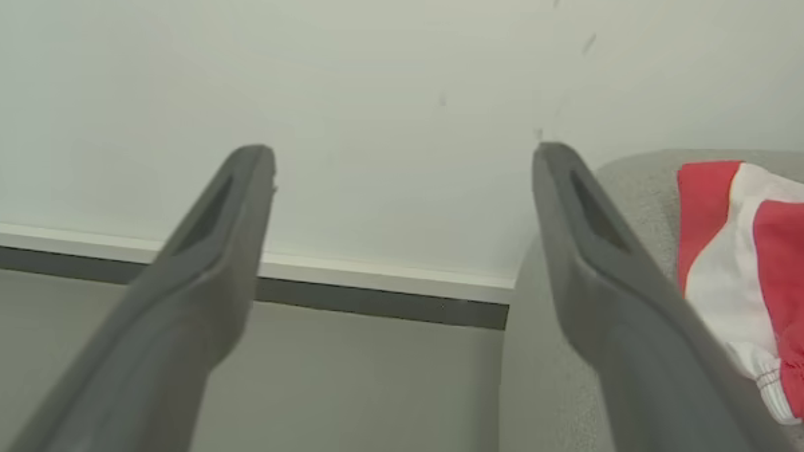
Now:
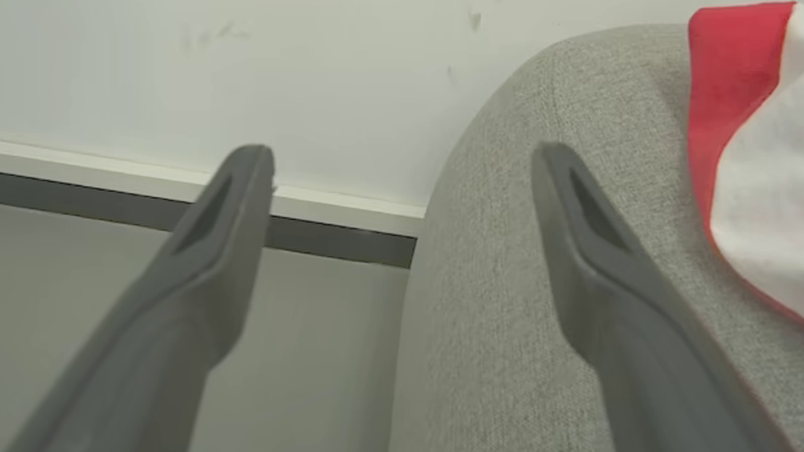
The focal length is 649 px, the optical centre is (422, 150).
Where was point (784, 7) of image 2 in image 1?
[733, 166]
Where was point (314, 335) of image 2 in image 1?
[429, 388]
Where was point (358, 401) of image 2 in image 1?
[469, 440]
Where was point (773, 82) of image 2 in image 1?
[723, 219]
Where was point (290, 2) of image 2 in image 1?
[399, 132]
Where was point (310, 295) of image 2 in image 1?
[423, 355]
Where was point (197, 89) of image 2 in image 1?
[330, 198]
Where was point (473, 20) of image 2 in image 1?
[539, 136]
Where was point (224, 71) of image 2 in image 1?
[350, 184]
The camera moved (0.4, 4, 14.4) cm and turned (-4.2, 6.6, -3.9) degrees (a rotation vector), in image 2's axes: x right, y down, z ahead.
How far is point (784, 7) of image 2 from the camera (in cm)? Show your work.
Match in image 1: (733, 166)
Lens distortion: small
Without the rotation = (733, 166) rotated by (4.2, -6.6, 3.9) degrees = (645, 136)
Shift in x = 645 - 784 = -139 px
Pixels from centre = 645 - 422 = 223 px
Depth = (focal length · move right - pixels from centre · move ahead) / shift = (649 · 0.4 - 223 · 14.4) / (-139) = (259.6 - 3211.2) / (-139) = -2951.6 / (-139) = 21.2 cm
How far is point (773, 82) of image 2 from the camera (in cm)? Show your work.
Match in image 1: (723, 219)
Lens distortion: small
Without the rotation = (723, 219) rotated by (4.2, -6.6, 3.9) degrees = (632, 186)
Shift in x = 632 - 773 = -141 px
Pixels from centre = 632 - 422 = 210 px
Depth = (focal length · move right - pixels from centre · move ahead) / shift = (649 · 0.4 - 210 · 14.4) / (-141) = (259.6 - 3024) / (-141) = -2764.4 / (-141) = 19.6 cm
